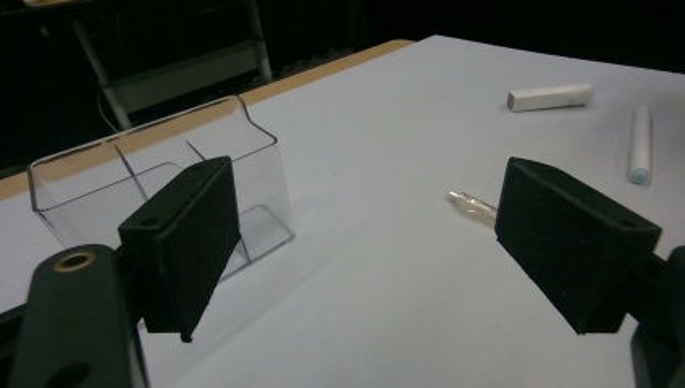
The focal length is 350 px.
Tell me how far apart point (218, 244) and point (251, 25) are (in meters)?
1.92

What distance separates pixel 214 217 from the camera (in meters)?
0.09

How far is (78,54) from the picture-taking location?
1.42 meters

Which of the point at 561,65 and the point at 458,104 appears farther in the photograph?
the point at 561,65

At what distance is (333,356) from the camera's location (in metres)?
0.20

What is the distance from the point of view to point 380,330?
0.21 metres

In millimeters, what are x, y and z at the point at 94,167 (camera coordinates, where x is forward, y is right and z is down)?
(220, -157, -17)

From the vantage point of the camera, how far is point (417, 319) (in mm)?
215

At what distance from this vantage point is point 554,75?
49.6 centimetres

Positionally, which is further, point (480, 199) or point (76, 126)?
point (76, 126)

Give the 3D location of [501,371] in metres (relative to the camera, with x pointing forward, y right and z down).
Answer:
(0.187, 0.085, 0.095)

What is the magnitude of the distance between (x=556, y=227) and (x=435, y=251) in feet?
0.58

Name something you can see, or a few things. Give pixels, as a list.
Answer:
- clear box (162, 183)

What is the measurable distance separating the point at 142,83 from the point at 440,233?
170.1cm

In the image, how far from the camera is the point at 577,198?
79mm

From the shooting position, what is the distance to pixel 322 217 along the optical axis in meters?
0.30

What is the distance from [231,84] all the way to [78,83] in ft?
2.93

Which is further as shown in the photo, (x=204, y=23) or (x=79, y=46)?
(x=204, y=23)
